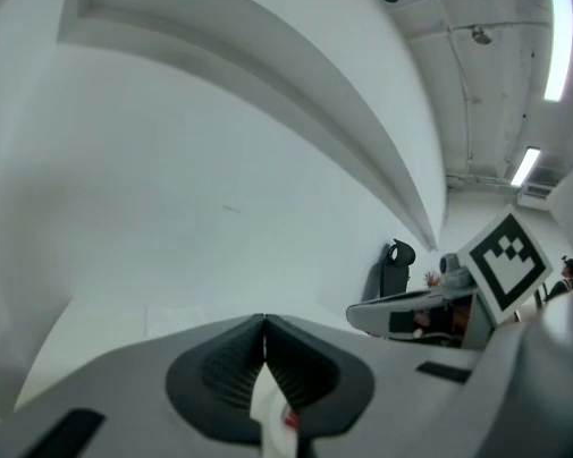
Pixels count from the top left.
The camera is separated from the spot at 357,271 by 92.6 cm.
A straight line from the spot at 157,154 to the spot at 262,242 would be 34.9 cm long.
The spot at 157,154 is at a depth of 28.6 cm.
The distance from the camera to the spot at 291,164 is 51.2 cm.
